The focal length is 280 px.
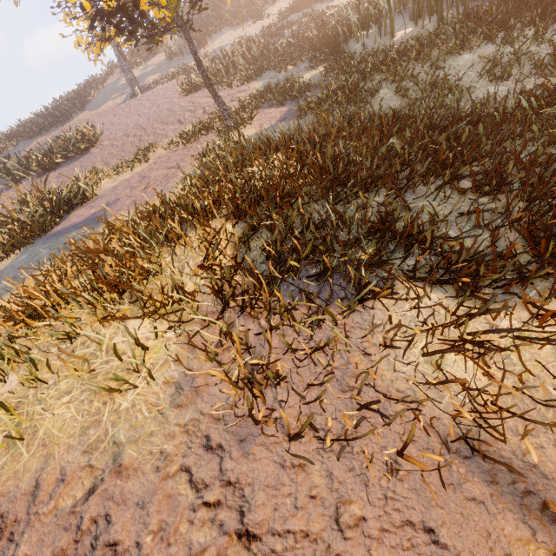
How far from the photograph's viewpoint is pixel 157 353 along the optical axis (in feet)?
8.64

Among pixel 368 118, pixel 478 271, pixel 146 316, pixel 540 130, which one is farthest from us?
pixel 368 118

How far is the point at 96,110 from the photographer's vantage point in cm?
2259

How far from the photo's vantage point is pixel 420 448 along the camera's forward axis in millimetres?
1960

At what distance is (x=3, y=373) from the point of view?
116 inches

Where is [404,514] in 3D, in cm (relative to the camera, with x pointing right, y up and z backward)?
(79, -147, -173)

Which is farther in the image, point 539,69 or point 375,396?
point 539,69

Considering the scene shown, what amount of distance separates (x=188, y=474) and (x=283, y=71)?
14.0m

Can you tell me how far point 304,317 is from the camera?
2.55 m

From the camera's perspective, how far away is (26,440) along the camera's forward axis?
232 cm

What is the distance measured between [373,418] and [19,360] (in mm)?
3644

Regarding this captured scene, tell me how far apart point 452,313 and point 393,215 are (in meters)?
1.30

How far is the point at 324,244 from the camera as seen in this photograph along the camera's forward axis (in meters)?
3.26

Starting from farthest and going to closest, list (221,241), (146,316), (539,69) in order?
(539,69), (221,241), (146,316)

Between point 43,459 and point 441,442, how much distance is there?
9.95ft

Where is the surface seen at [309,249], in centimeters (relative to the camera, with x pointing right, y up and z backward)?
(33, 30, -293)

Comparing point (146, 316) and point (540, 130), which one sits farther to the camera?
point (540, 130)

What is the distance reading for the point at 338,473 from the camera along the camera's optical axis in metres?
1.90

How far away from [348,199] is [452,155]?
156cm

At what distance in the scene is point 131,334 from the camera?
92.2 inches

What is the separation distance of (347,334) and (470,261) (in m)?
1.45

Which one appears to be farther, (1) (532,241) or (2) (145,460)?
(1) (532,241)

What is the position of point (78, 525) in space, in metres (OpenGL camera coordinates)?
(-1.33, -1.65, -1.86)
